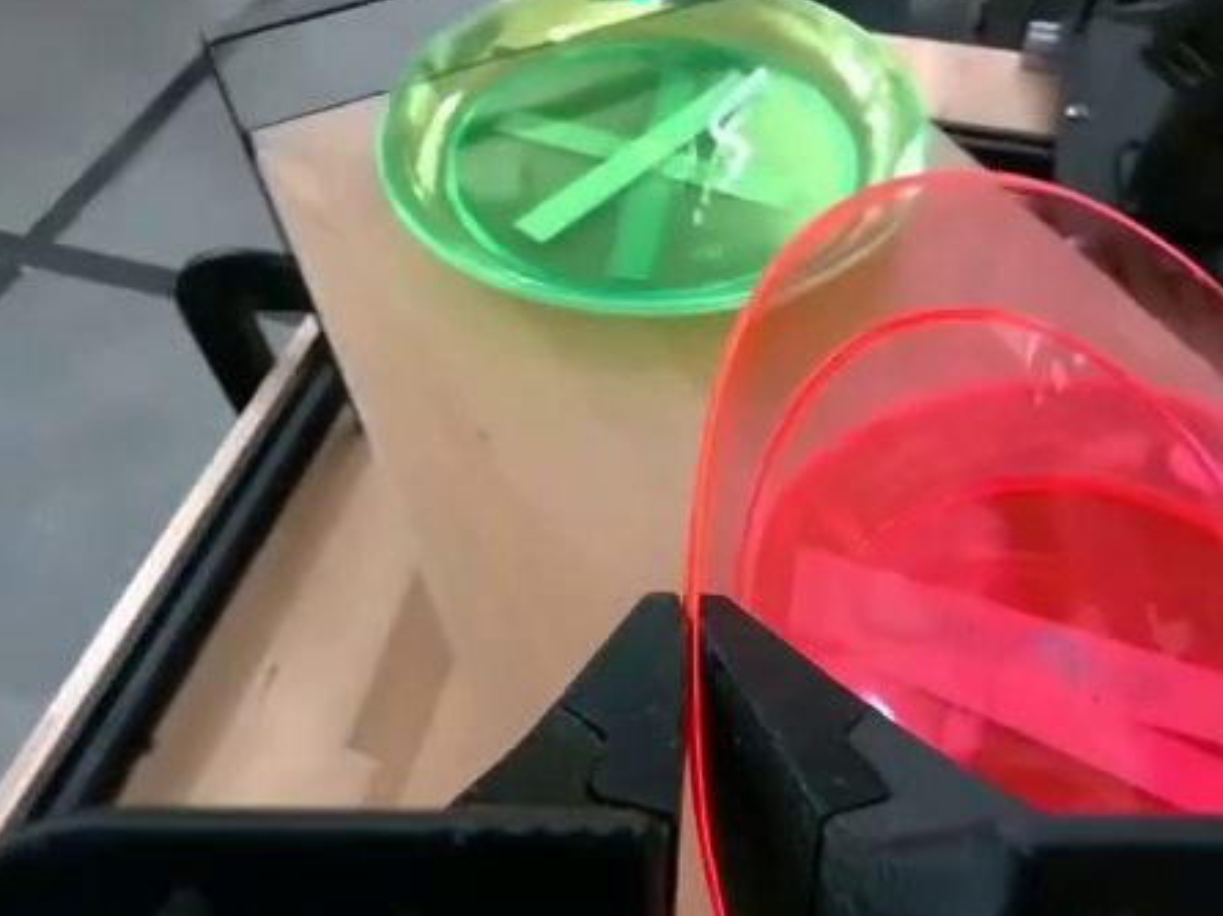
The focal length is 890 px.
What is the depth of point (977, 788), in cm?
6.1
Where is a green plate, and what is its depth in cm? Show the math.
Pixel: (629, 130)
Endpoints: (379, 148), (922, 148)
Apparent size = 922 − 379 = 543 px
Physical size ≈ 15.3 cm
Distance from the camera = focal length × physical size ÷ apparent size = 890 × 15.3 ÷ 543 = 25.1 cm
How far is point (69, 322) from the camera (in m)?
1.597
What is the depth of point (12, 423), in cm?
147.3
